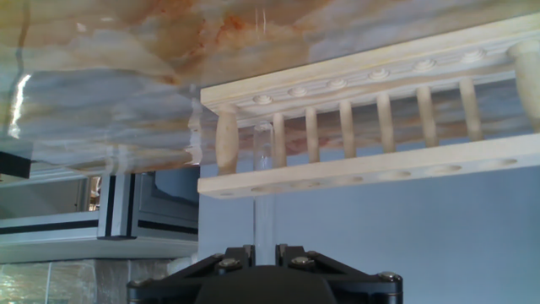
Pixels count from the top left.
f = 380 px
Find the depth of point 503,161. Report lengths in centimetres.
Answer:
The depth is 22 cm.
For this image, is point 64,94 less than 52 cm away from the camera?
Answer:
Yes
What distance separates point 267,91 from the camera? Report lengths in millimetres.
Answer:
That's 284 mm.
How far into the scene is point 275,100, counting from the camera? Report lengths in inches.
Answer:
12 in from the camera.
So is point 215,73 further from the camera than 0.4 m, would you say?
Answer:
No
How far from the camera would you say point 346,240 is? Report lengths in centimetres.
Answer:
Approximately 61 cm.
